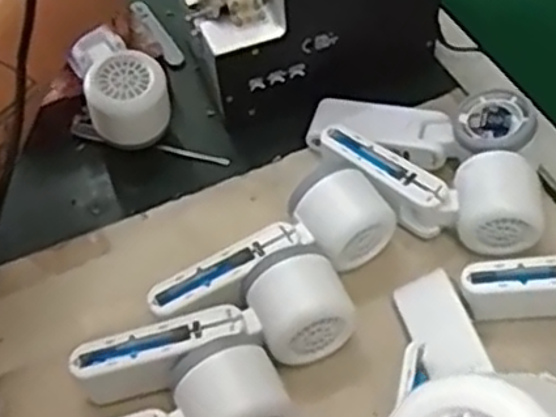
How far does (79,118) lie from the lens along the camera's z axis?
65.0cm

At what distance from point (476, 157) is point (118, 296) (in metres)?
0.259

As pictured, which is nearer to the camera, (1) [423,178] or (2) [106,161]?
(1) [423,178]

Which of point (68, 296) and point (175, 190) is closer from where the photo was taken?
point (68, 296)

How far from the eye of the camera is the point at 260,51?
59.7 cm

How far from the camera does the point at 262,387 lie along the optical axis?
45.8cm

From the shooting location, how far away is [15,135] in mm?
498

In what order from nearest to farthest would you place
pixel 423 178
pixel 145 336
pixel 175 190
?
pixel 145 336
pixel 423 178
pixel 175 190

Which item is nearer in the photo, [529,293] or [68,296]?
[529,293]

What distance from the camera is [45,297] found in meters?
0.561

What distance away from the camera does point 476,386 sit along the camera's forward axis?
21.7 centimetres

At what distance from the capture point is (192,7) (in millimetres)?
631

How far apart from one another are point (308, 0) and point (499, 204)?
0.643 ft

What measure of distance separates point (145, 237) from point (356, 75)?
0.206 metres

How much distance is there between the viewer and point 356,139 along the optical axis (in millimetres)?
587

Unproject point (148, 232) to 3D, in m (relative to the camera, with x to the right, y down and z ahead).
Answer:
(-0.092, 0.016, 0.595)

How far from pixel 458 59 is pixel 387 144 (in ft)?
0.444

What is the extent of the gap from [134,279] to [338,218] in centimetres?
14.8

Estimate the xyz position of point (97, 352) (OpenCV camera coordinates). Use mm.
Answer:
(-106, 85, 495)

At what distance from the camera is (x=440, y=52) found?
2.200 ft

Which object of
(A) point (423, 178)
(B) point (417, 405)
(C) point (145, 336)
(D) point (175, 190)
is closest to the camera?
(B) point (417, 405)

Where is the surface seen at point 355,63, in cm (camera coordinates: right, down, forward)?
(6.1, -11.3, 63.1)

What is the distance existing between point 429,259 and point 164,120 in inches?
8.68
